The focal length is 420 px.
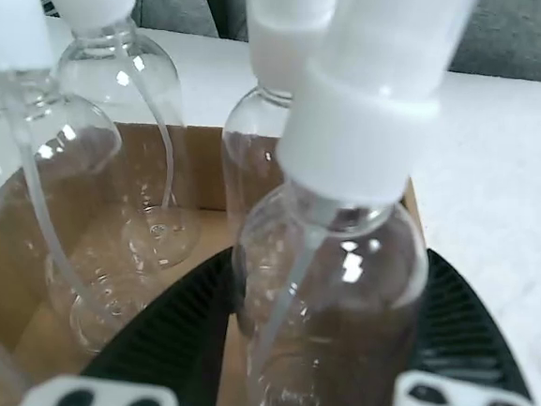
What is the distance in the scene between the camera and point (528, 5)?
0.870 feet

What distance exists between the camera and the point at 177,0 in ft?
1.155

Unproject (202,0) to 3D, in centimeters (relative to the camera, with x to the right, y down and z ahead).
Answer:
(-5.5, -16.4, 34.8)

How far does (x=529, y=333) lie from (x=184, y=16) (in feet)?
1.093

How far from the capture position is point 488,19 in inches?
10.93

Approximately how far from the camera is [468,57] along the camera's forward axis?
299 mm

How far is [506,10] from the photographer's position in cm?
27.1

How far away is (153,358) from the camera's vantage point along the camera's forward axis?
0.089 meters

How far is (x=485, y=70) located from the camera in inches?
11.80

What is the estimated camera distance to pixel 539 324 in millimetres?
165

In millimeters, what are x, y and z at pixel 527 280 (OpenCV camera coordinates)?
(111, 34, 180)

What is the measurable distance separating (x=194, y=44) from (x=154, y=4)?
52 mm

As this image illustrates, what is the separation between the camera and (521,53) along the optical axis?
285mm

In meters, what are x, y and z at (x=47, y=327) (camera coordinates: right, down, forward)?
(-0.096, 0.053, 0.184)
